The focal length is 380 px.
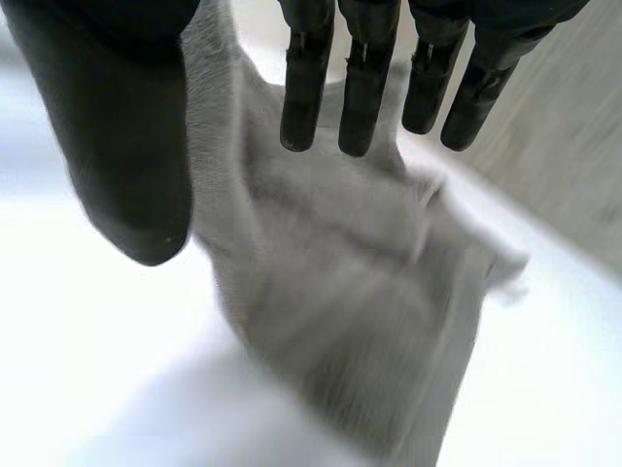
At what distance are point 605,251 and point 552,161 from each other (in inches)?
6.17

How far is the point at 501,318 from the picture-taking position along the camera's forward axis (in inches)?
16.10

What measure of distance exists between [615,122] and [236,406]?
63.2 centimetres

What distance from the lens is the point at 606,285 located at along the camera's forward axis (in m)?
0.524

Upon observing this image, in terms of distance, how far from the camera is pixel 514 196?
2.149 feet

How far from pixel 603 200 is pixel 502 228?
165mm

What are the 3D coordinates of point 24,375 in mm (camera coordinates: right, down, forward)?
(-177, 91, 238)

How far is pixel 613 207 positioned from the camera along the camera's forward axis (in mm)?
558

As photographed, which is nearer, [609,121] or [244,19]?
[609,121]

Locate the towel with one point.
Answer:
(360, 282)

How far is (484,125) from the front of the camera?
0.675 meters

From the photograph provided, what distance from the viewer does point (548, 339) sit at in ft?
1.347

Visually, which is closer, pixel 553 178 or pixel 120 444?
pixel 120 444

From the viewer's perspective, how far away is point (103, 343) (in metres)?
0.266

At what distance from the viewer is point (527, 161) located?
63.4 centimetres

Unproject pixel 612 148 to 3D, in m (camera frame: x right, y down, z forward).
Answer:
(0.444, -0.119, 0.551)

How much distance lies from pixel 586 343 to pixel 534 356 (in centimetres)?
8.9

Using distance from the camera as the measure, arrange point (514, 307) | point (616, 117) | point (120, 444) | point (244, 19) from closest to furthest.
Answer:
point (120, 444)
point (514, 307)
point (616, 117)
point (244, 19)
